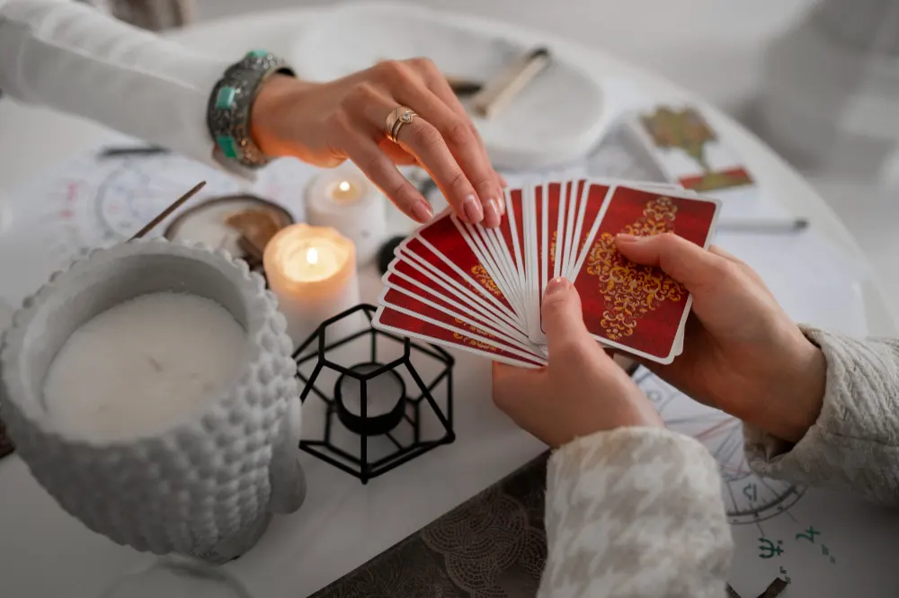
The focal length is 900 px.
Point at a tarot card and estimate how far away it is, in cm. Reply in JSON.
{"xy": [636, 287], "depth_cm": 47.7}
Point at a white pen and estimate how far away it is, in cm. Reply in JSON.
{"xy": [762, 225], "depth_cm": 60.7}
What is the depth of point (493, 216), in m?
0.493
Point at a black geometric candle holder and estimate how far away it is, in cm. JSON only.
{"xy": [374, 396], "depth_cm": 47.8}
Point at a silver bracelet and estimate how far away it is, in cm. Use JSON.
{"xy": [241, 106], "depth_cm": 55.6}
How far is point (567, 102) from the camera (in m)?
0.687
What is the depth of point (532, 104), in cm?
69.5
